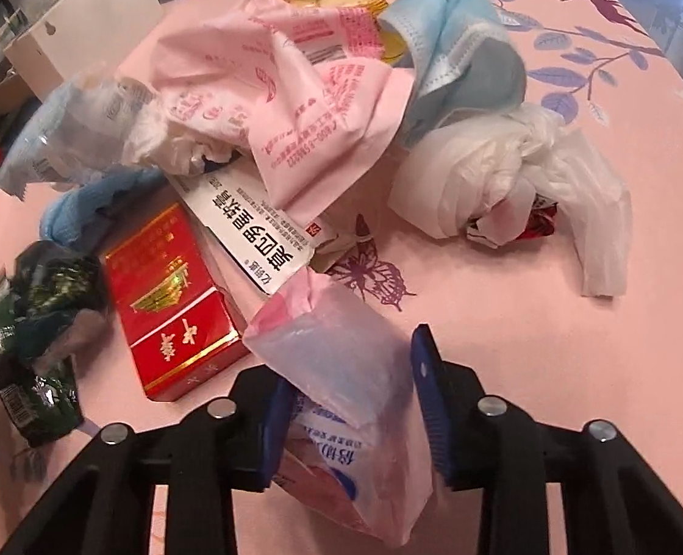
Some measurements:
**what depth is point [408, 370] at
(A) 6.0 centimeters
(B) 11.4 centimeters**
B

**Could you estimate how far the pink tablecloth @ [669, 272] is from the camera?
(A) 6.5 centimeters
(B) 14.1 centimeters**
B

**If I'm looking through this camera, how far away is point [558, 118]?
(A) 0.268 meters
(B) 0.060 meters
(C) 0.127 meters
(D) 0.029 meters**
C

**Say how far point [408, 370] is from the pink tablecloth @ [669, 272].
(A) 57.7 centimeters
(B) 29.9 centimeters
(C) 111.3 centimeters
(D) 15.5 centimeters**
D

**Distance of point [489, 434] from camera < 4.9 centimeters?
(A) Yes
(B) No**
B

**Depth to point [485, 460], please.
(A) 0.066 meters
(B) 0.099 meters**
A

